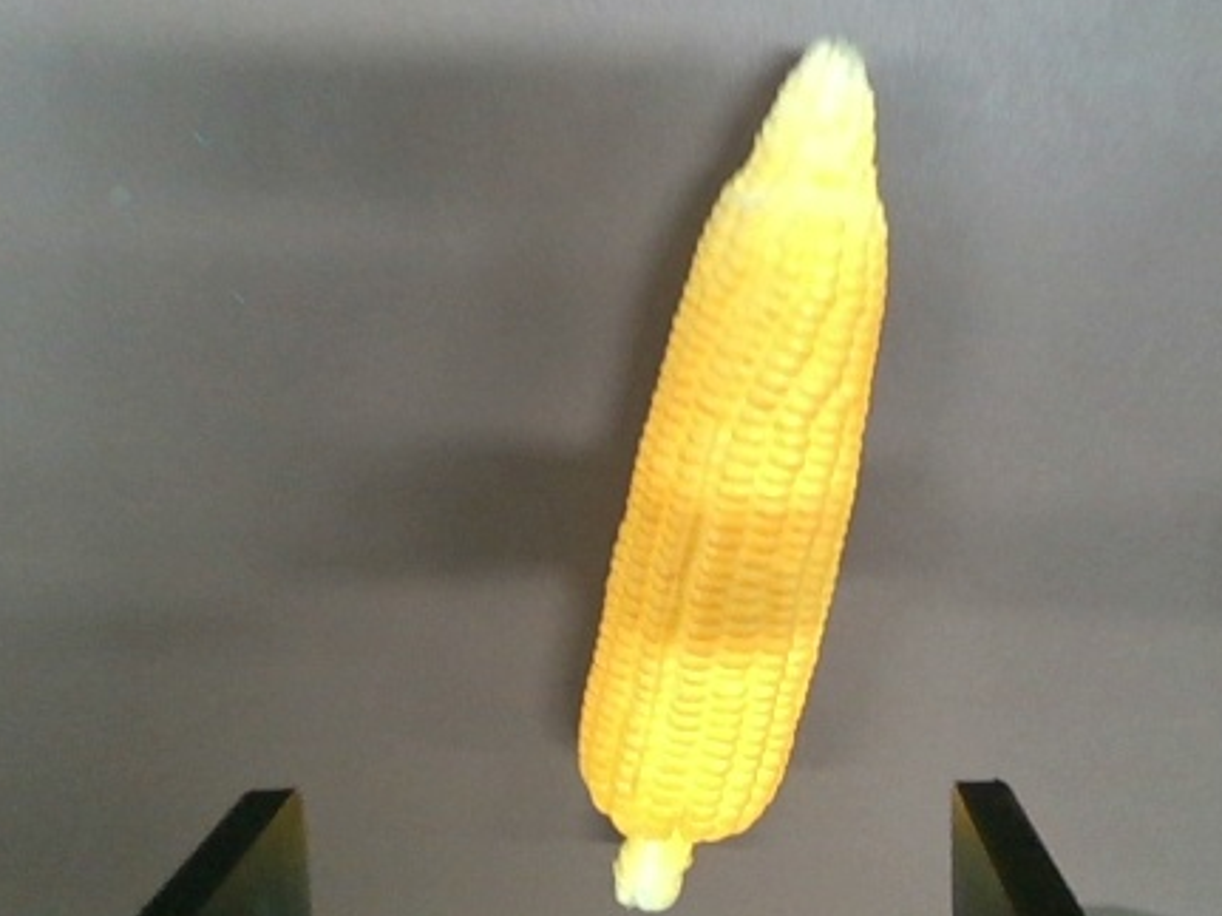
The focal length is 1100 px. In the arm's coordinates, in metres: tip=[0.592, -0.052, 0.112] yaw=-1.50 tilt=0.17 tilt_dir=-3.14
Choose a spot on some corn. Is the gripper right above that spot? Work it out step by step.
Corn: pixel (732, 537)
Where the gripper would land: (652, 600)
Gap right in the image ≈ 0.017 m
Gap up in the image ≈ 0.016 m
Image right, in the arm's axes = (cos(yaw), sin(yaw)) = (cos(-1.50), sin(-1.50)) = (0.071, -0.997)
Image up, in the arm's axes = (-sin(yaw), cos(yaw)) = (0.997, 0.071)
Move = gap right × image right + gap up × image up = 0.017 × (0.071, -0.997) + 0.016 × (0.997, 0.071) = (0.017, -0.016) m
Target = tip + move = (0.592, -0.052) + (0.017, -0.016) = (0.609, -0.068) m
Length of the move = √(0.017² + (-0.016)²) = 0.023 m
Lined up (within 0.02 m)? 0.023 ≥ 0.02, so no
